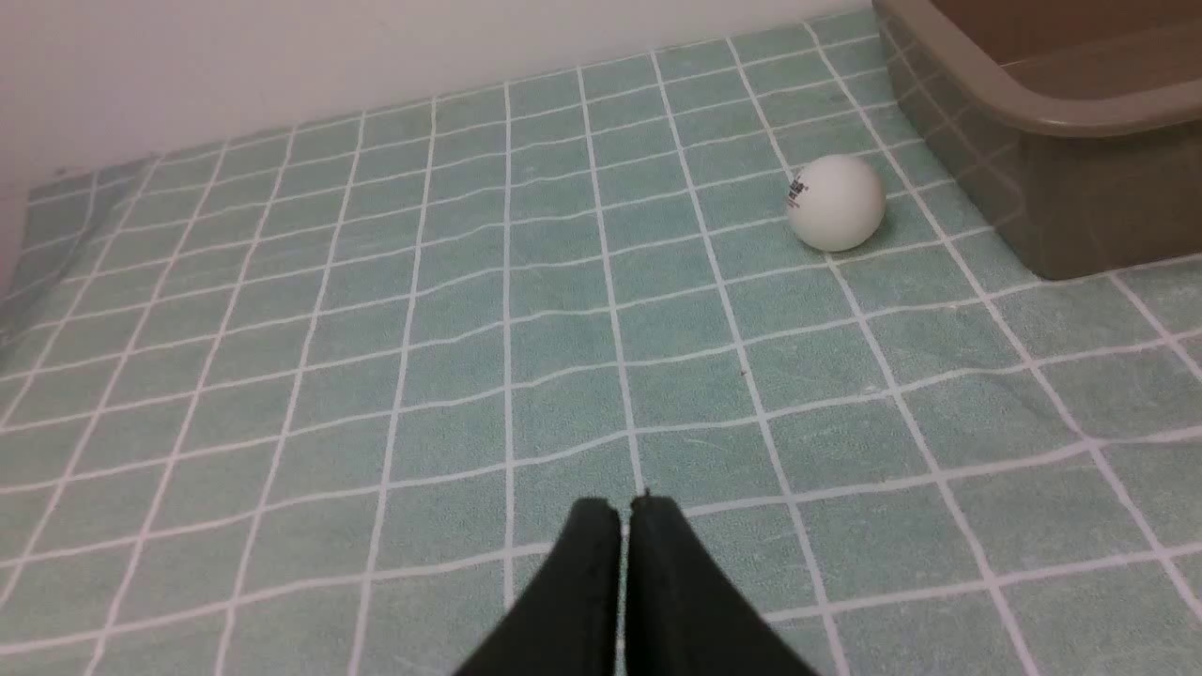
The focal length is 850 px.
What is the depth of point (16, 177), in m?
0.58
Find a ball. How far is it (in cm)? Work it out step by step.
Location: (837, 193)
Edges: (787, 213), (883, 192)
Span in the image = √((883 - 787)² + (213 - 192)²) = 98 px
Physical span ≈ 3.9 cm
Distance = focal length · physical span / span in the image = 850 · 3.9 / 98 = 33.8 cm
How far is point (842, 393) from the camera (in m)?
0.31
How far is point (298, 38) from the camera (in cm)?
53.1
